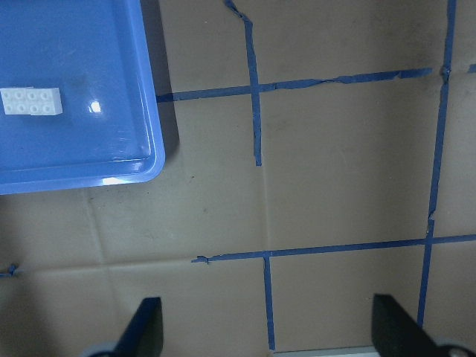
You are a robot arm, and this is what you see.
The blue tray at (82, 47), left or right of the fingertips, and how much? left: 20.6cm
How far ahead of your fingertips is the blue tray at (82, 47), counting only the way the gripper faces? 28.4cm
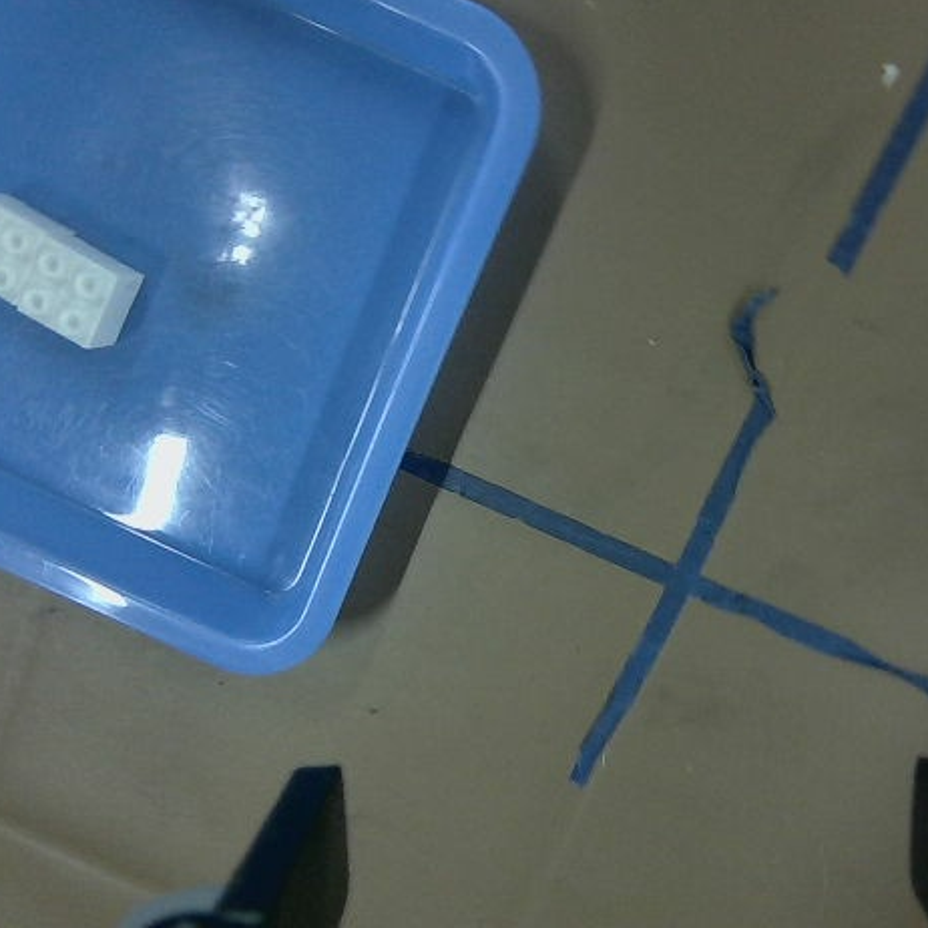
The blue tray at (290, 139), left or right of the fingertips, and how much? left: 11.4cm
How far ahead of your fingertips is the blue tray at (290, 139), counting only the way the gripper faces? 21.6cm
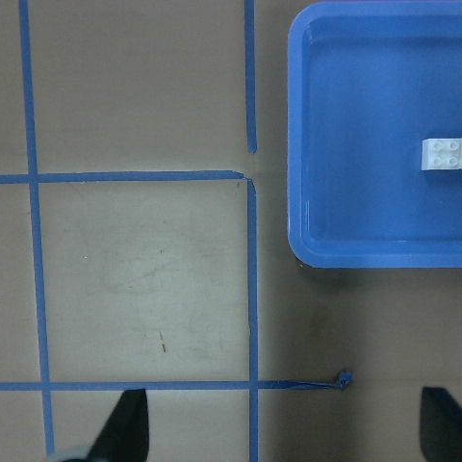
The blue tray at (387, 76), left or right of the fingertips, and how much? right: 12.9cm
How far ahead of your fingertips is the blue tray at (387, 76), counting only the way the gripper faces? 33.8cm
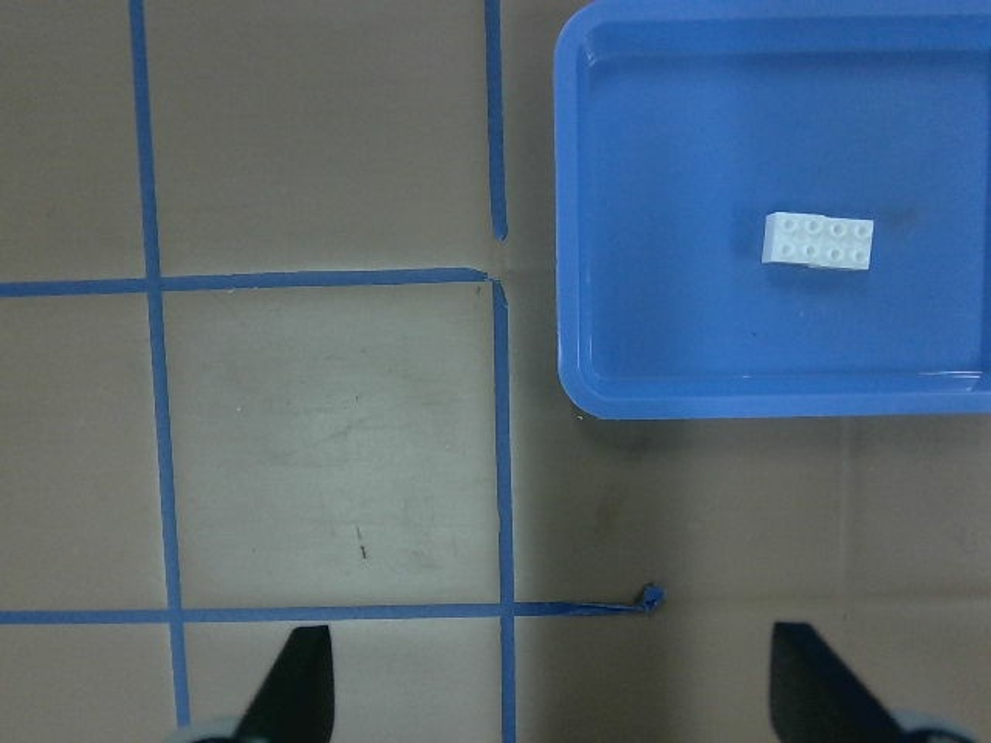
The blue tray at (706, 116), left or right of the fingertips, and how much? right: 12.4cm
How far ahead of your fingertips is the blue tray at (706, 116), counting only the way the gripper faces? 34.6cm
